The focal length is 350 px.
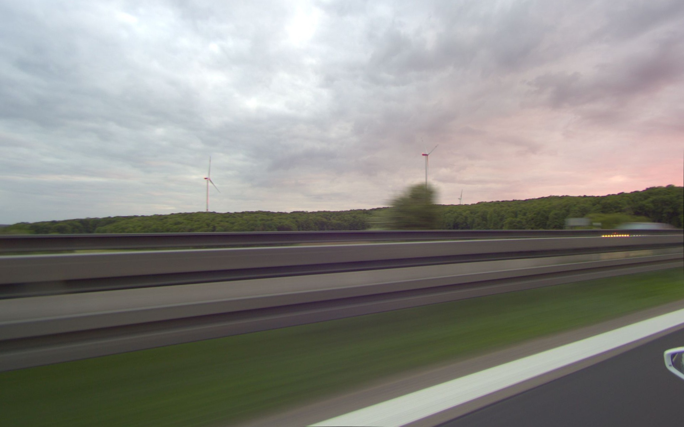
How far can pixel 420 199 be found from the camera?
28139 mm

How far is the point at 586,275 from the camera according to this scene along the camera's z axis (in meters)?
6.06

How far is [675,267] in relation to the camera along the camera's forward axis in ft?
30.3

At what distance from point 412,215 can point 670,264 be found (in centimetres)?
1897

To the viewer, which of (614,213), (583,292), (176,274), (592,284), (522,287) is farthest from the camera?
(614,213)

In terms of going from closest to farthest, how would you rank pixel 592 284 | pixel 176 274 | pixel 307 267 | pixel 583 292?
pixel 176 274, pixel 307 267, pixel 583 292, pixel 592 284

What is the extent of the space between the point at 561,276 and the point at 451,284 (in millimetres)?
2484

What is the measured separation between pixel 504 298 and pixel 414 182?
82.0ft

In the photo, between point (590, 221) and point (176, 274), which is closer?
point (176, 274)

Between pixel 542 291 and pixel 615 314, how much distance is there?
1.06 meters

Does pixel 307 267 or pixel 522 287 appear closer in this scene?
pixel 307 267

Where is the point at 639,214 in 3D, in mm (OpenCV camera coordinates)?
(35139, -204, 41817)

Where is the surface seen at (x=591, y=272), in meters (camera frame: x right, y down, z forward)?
(4.34, 0.96, 6.18)

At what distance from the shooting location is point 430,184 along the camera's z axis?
95.5ft

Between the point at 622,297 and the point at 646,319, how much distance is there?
1.29m

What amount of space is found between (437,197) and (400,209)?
3.98 metres

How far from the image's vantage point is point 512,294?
5.84 meters

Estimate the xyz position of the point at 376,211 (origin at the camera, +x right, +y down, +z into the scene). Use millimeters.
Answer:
(2601, -397, 28966)

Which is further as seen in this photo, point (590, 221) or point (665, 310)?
point (590, 221)

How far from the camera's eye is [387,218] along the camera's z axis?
28.1 m

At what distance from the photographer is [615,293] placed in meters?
6.55

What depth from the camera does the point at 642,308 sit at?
591cm

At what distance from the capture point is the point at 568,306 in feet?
18.1
